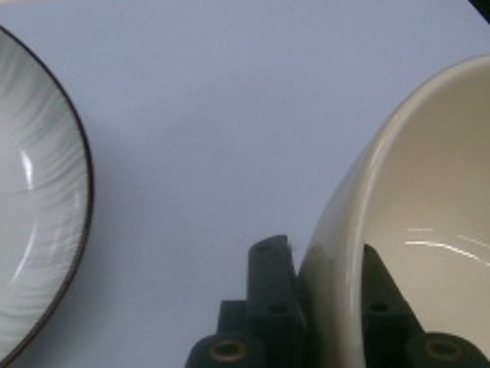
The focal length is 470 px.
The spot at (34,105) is 0.9 inches above the tabletop.
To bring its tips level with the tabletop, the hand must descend 3.7 inches.
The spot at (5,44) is 1.1 inches above the tabletop.
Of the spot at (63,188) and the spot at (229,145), the spot at (63,188) is higher.
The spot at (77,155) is 1.2 inches above the tabletop.
